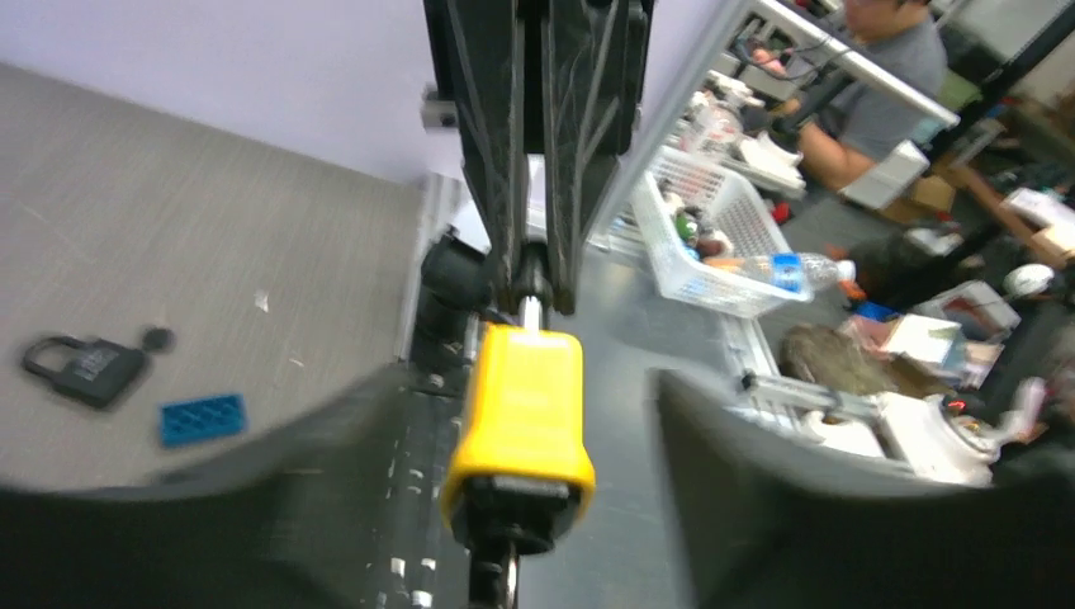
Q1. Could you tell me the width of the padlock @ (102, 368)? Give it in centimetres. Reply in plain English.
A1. I'd say 5.1 cm.

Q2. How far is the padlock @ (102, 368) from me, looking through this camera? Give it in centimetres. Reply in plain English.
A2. Its depth is about 46.2 cm.

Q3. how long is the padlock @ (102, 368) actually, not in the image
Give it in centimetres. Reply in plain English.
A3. It's 9.5 cm long.

